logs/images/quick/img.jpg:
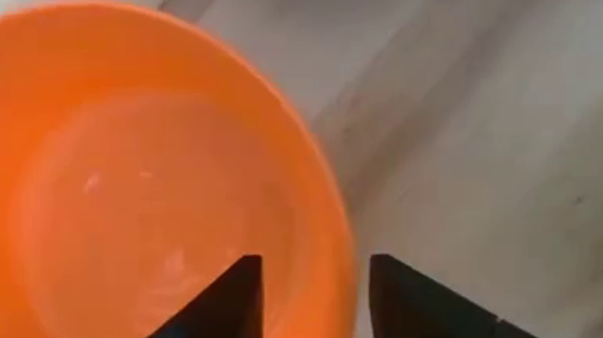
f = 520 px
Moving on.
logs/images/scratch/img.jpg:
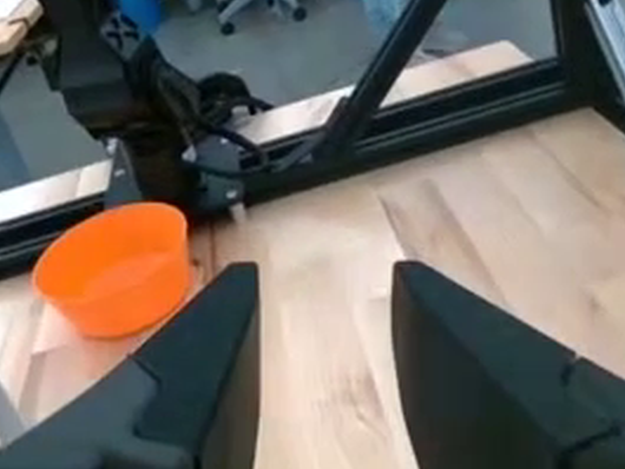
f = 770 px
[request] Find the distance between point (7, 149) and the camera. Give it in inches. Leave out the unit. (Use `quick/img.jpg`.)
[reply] 5.5
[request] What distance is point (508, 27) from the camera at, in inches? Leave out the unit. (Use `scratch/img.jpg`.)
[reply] 112.8
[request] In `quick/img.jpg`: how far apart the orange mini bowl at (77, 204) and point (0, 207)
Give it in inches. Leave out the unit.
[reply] 0.8
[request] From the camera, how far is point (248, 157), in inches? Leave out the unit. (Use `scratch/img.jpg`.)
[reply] 26.6
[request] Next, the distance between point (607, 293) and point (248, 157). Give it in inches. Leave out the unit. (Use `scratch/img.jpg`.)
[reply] 12.8
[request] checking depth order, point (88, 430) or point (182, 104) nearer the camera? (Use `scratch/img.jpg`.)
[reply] point (88, 430)
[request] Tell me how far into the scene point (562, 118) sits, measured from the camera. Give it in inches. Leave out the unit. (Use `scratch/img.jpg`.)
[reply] 25.7
